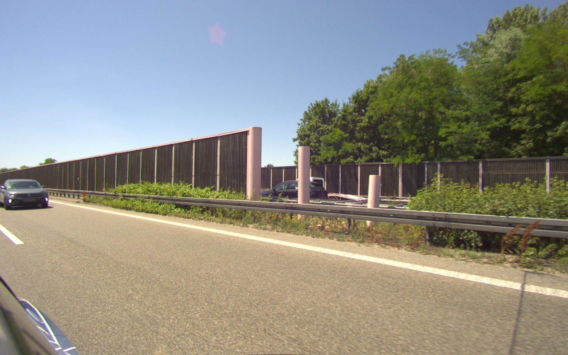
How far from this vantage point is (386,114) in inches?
1271

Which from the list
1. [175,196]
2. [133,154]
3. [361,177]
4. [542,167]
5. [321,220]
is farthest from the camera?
[361,177]

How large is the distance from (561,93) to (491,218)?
2498 cm

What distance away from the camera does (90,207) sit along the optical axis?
16.7 m

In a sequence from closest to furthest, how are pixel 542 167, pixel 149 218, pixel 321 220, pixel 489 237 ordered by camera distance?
pixel 489 237
pixel 321 220
pixel 149 218
pixel 542 167

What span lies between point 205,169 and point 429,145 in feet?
79.7

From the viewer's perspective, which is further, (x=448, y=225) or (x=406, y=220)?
(x=406, y=220)

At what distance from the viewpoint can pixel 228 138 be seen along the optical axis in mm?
12881

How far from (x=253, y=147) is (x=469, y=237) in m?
7.90

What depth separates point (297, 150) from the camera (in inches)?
398

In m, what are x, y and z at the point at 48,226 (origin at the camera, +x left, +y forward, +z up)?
(7.69, 9.82, -1.60)

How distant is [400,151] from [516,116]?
9257mm

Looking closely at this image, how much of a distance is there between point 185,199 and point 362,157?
2248cm

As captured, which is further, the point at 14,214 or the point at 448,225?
the point at 14,214

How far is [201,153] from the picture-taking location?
46.9 feet

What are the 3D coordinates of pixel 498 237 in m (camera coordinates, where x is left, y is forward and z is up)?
(-4.21, 5.69, -1.13)

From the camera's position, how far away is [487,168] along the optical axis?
2304 centimetres

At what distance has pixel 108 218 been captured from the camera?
1146 cm

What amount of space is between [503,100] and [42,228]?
1257 inches

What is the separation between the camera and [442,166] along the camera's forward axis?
2517cm

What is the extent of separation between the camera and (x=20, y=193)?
18.0 meters

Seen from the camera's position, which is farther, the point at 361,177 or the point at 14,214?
the point at 361,177

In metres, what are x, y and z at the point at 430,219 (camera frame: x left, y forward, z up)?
(-3.16, 6.18, -0.88)
